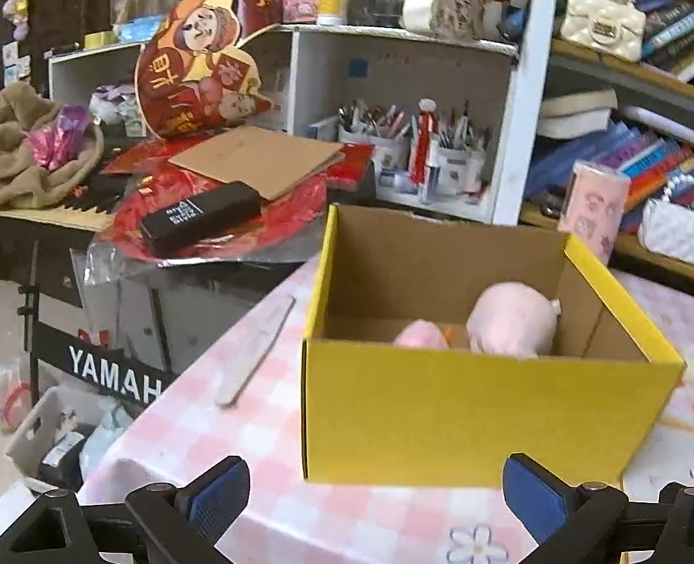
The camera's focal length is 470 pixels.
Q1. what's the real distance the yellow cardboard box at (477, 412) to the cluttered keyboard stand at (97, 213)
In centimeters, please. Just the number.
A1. 69.0

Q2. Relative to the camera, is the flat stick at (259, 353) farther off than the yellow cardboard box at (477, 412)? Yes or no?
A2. Yes.

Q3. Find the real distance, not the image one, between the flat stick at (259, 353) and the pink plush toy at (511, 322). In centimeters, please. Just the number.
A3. 22.3

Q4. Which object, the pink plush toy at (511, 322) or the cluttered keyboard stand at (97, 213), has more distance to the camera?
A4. cluttered keyboard stand

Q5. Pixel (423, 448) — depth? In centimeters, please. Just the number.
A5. 27.1

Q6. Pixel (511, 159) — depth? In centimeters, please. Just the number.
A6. 67.3

